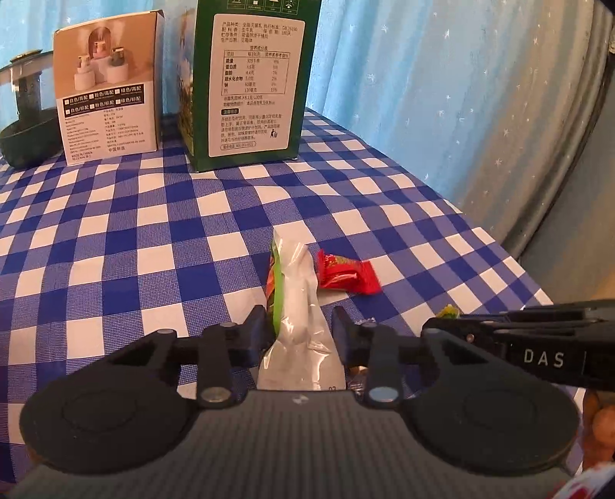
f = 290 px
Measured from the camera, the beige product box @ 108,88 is 24 centimetres away.
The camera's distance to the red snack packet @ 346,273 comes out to 19 centimetres.
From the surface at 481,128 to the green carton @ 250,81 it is 79 centimetres.
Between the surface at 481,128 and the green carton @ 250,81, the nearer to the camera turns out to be the green carton @ 250,81.
